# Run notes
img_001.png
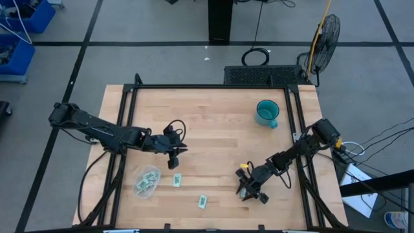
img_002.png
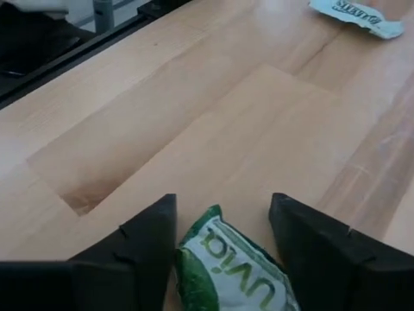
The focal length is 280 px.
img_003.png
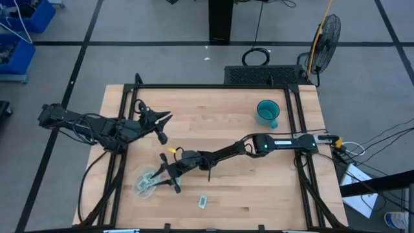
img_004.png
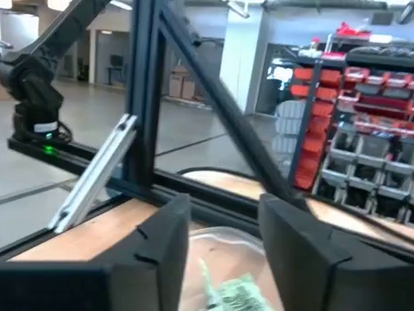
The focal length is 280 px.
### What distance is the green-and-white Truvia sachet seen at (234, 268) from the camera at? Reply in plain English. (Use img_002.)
3.7 inches from the camera.

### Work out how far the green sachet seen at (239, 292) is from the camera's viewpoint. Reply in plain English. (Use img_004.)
Roughly 8.5 inches.

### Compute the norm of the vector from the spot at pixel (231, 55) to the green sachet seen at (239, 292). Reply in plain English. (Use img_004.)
Around 205.0 inches.

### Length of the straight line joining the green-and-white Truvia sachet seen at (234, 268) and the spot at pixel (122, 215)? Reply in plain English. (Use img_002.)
My estimate is 1.9 inches.

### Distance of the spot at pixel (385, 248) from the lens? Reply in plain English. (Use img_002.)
2.6 inches from the camera.

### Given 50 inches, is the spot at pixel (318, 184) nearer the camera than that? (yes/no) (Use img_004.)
no

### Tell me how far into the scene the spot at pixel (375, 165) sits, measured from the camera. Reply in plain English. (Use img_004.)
Roughly 66.4 inches from the viewpoint.

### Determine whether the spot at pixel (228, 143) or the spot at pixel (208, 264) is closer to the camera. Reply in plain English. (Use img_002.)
Should be the spot at pixel (208, 264).

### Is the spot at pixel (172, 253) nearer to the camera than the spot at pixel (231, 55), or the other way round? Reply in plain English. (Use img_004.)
The spot at pixel (172, 253) is closer to the camera.

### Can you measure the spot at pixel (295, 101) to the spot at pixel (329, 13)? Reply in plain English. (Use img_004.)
~128.9 inches

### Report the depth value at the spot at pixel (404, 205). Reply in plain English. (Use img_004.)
About 63.7 inches from the camera.

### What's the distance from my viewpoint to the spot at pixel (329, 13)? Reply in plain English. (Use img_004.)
I'd estimate 178.3 inches.

